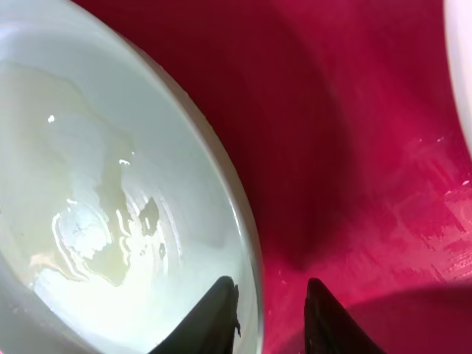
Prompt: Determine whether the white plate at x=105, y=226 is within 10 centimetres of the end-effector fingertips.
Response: Yes.

